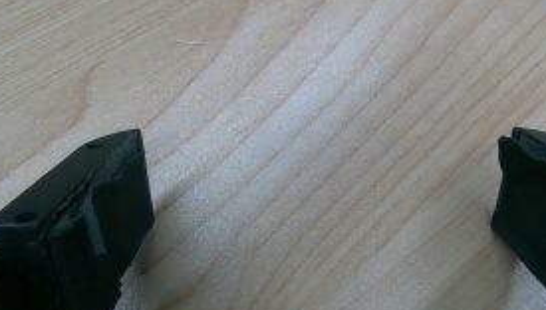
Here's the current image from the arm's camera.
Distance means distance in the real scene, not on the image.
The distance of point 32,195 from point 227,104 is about 5.4 cm.
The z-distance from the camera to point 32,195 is 6.9 cm.
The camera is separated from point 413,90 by 11.2 cm.
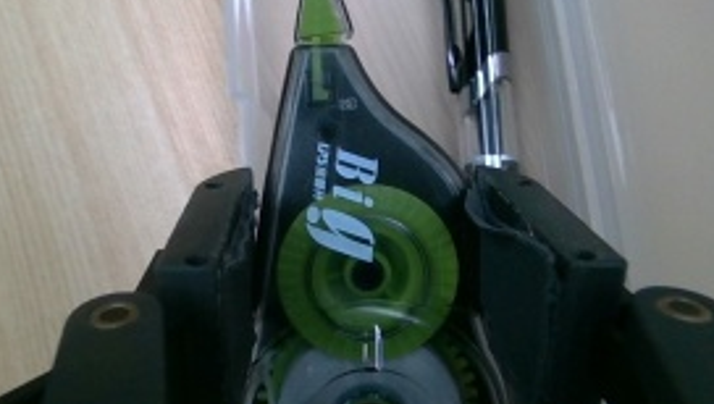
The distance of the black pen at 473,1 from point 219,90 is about 6.7 cm.
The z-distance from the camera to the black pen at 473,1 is 13.0 cm.
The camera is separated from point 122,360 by 5.9 cm.
